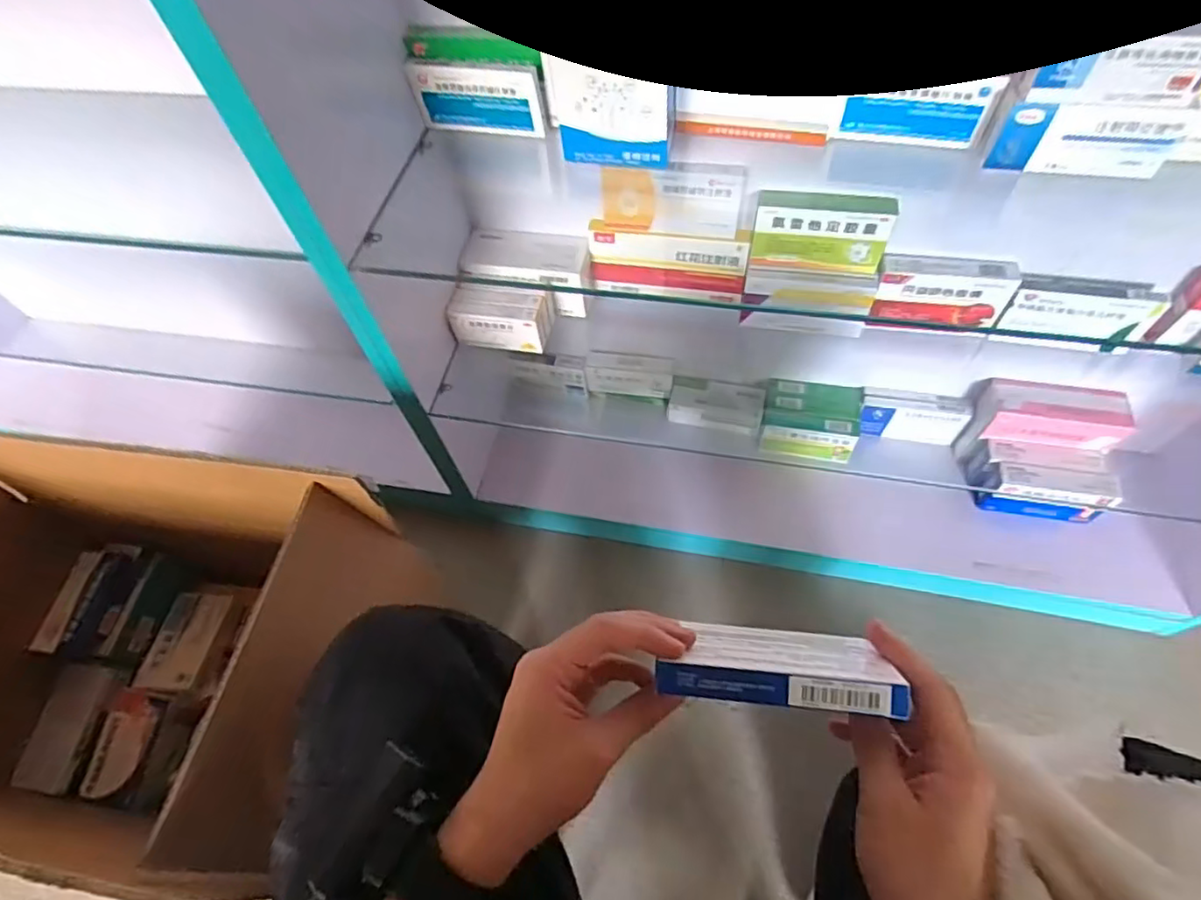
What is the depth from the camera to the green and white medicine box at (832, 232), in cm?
67.5
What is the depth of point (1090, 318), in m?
0.682
